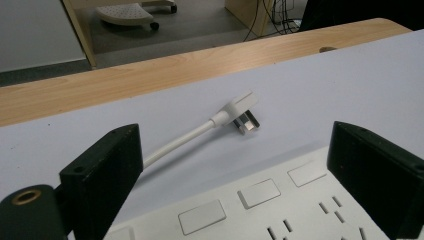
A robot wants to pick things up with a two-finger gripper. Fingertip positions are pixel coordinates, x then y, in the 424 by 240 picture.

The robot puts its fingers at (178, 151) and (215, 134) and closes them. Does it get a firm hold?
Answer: No

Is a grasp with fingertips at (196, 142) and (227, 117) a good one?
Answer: No

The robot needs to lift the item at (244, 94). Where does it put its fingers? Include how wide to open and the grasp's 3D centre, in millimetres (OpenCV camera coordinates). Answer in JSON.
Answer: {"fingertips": [[195, 115], [233, 146]], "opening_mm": 52, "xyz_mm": [2, 10, 213]}

